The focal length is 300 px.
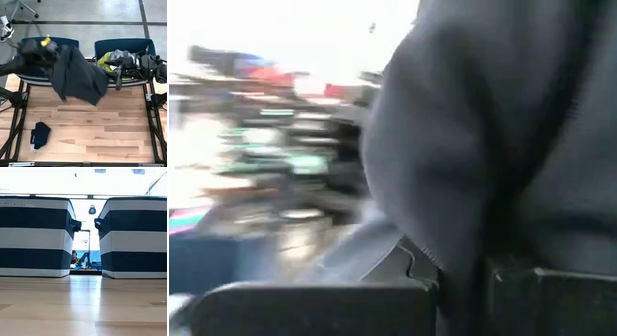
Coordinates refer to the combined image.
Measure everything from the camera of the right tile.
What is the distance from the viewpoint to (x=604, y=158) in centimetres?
6.8

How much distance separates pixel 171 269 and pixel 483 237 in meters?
0.629

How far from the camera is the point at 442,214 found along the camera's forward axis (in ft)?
0.241

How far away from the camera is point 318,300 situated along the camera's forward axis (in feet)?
0.118

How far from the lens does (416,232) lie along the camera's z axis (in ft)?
0.247

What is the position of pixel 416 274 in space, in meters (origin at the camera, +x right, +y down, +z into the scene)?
(0.005, 0.022, 0.061)

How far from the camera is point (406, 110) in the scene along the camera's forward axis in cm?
7.7

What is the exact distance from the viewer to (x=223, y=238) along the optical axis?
559mm

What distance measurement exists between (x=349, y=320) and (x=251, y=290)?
0.040ft

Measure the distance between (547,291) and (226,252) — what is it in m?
0.628

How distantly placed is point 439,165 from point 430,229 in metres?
0.016

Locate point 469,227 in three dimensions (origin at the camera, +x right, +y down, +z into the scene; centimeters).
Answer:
(1.9, 1.5, 7.3)

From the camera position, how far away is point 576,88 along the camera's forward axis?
7.0cm

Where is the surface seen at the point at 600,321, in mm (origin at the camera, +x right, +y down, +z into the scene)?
(25, 18, 34)

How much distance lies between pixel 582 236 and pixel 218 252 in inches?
24.31

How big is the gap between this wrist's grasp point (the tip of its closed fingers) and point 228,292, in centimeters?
8.1

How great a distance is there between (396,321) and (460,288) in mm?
37

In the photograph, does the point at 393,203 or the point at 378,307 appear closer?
the point at 378,307

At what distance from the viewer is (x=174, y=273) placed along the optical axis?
0.538m

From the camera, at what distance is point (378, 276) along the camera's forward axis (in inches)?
2.39

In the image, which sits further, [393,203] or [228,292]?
[393,203]

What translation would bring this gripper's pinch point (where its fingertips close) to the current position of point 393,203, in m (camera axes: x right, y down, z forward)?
(-0.018, -0.011, -0.029)

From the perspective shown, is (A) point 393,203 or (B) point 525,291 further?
(A) point 393,203
